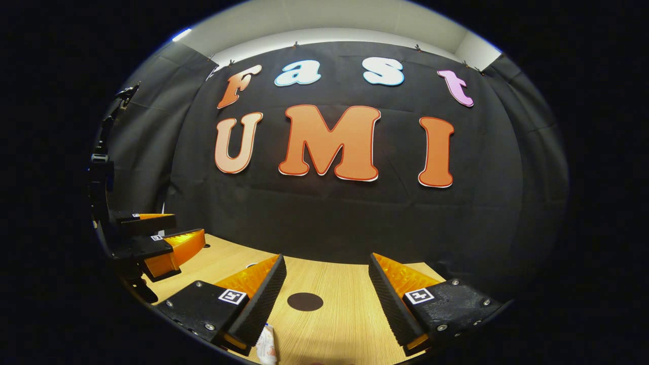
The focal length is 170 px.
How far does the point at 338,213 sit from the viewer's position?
582 mm

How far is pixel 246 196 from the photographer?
660mm

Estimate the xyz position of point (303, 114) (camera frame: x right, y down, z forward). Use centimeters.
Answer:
(-7.3, -37.0, 57.3)

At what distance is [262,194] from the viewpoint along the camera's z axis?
0.64m

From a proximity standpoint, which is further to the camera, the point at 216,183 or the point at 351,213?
the point at 216,183

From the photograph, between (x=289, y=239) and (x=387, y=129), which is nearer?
(x=387, y=129)

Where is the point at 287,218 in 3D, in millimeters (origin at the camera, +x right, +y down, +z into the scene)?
(-133, 88, 623)

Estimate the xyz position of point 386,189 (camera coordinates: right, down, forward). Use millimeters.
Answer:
(219, -33, 545)

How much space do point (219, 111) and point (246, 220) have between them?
70.6 centimetres

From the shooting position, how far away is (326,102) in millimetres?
556

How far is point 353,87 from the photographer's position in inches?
20.87

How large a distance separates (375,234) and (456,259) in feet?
1.43

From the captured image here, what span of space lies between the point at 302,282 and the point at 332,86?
0.83 metres

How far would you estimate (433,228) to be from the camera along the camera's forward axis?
1.734 feet

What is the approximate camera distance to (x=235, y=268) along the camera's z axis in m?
0.50

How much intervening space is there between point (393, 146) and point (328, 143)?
23.1cm

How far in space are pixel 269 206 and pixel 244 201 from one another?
0.439 ft

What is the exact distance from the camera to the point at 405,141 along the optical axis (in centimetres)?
51.4

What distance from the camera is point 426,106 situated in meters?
0.48

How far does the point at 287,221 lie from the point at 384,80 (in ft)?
2.55
